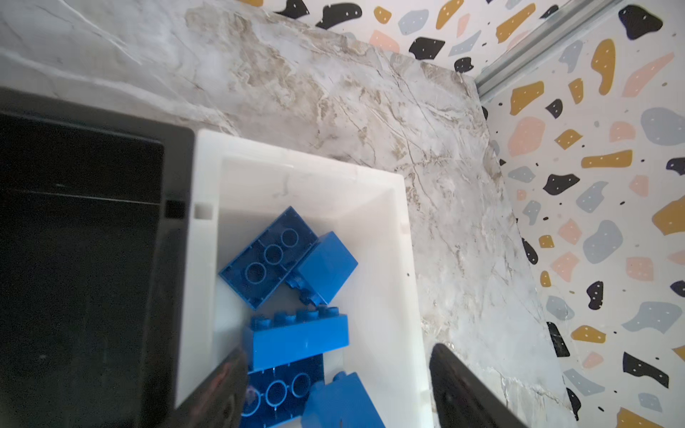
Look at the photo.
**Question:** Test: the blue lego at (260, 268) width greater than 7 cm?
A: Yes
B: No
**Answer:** B

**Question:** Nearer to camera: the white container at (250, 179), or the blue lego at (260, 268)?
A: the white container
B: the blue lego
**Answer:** A

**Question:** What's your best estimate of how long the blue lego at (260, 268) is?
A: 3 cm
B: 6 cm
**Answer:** B

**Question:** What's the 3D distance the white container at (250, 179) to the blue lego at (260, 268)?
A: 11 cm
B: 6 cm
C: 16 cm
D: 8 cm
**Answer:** B

